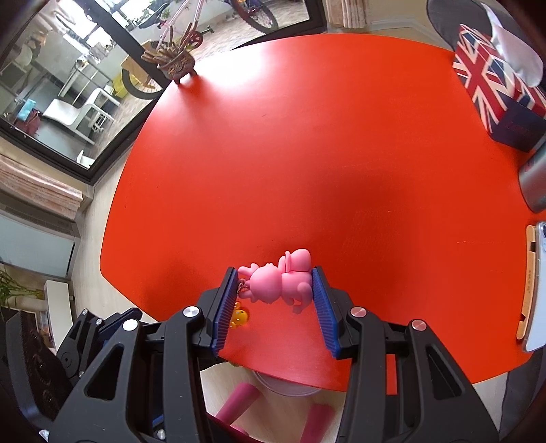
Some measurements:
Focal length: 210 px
Checking the surface at (99, 218) against the surface at (354, 127), the farther from the camera turns out to be the surface at (99, 218).
Between the surface at (117, 153) and the surface at (139, 255), the one lying at greater depth is the surface at (117, 153).
The distance separating the surface at (310, 138) and the surface at (139, 255) is roughly 27.9 cm.
